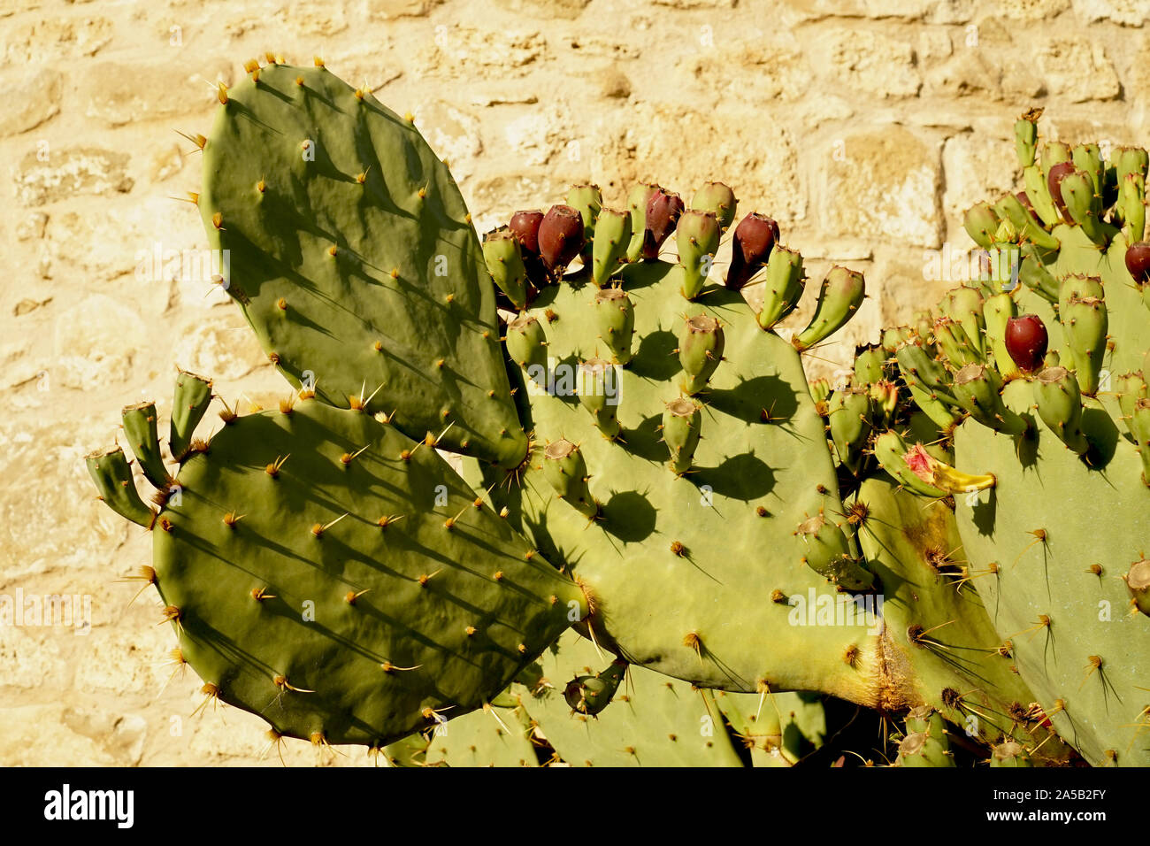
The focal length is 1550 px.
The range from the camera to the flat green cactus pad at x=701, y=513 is 113.0 centimetres.
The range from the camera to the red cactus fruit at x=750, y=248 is 117.8 centimetres.
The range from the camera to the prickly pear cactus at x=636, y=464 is 114.7 centimetres.
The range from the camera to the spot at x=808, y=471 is 113.7 centimetres.
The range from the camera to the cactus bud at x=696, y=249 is 114.4 centimetres.
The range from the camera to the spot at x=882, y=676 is 109.8 centimetres.
